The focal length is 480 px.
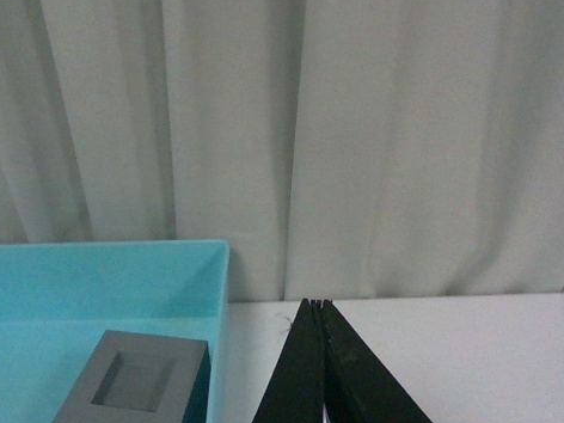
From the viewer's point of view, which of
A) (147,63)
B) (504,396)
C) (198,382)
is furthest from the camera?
(504,396)

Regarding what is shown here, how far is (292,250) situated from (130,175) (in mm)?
179

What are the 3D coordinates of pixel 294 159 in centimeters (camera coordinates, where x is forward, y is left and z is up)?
(42.6, -1.1, 4.6)

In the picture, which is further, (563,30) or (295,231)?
(295,231)

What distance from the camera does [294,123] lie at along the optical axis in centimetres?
42.3

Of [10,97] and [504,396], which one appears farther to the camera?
[504,396]

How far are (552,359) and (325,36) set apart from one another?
38.7cm

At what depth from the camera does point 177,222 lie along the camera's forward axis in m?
0.471

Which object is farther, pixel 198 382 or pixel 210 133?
pixel 210 133

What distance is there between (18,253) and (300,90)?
1.079 feet

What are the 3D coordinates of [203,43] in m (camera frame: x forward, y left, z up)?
(0.369, 0.062, 0.132)

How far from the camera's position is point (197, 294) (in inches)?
19.79

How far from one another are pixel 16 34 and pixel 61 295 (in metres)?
0.270

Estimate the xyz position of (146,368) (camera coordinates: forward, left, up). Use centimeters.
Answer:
(37.7, 10.9, -12.6)

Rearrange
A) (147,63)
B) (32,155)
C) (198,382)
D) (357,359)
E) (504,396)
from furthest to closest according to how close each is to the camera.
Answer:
(504,396)
(32,155)
(147,63)
(198,382)
(357,359)

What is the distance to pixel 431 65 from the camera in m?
0.397

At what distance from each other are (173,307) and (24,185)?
7.68 inches

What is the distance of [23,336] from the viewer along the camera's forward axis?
1.641ft

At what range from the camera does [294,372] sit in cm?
7.6

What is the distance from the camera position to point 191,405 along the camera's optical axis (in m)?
0.347

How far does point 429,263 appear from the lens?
533 millimetres

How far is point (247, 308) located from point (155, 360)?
0.174 meters

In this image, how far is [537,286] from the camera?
1.818ft
